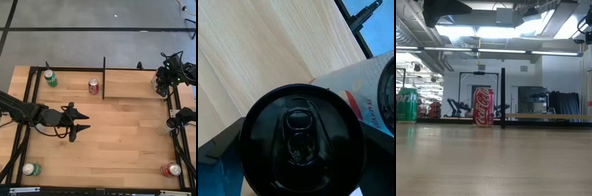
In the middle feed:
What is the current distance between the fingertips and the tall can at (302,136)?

2.4 centimetres

